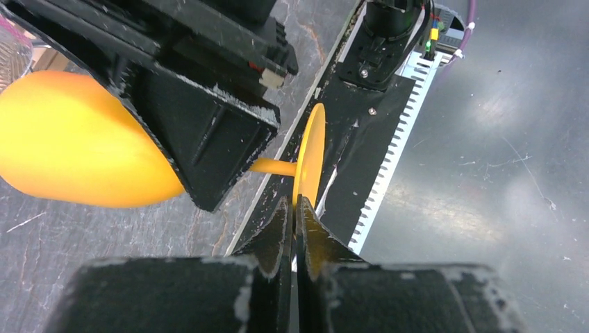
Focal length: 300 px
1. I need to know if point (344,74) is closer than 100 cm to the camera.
yes
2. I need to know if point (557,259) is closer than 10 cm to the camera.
no
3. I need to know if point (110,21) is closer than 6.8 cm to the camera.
no
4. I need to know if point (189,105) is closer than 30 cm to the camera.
yes
